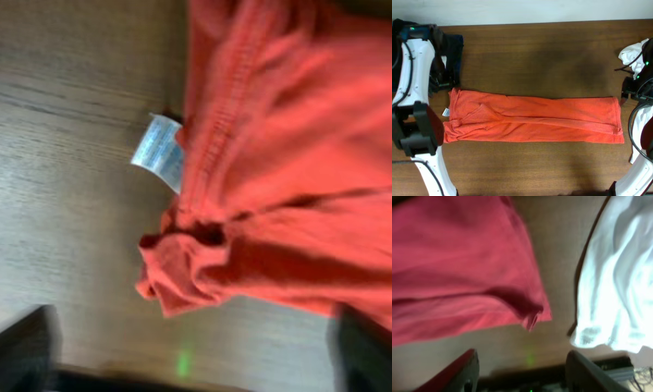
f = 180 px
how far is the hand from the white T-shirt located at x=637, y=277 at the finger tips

15.5 cm

